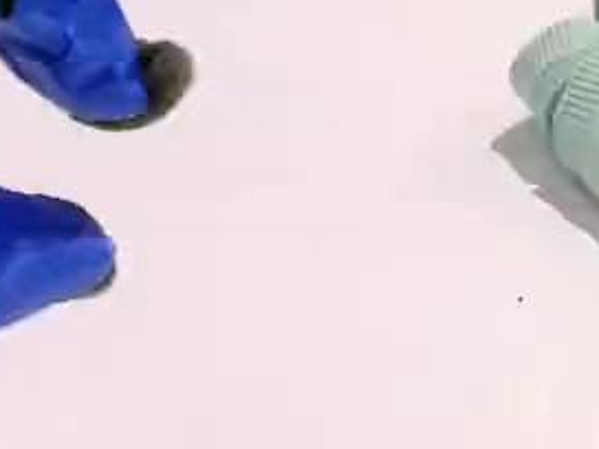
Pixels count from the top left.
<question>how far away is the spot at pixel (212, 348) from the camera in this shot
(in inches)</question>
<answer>7.5 inches</answer>
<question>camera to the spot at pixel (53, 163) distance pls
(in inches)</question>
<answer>12.0 inches</answer>
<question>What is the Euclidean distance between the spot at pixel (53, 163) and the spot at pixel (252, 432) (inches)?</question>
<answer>6.8 inches</answer>
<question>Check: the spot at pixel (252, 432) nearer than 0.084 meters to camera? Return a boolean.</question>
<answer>false</answer>
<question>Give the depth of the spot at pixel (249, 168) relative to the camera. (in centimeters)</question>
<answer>27.2 centimeters</answer>
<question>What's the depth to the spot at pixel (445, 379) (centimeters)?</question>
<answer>16.8 centimeters</answer>
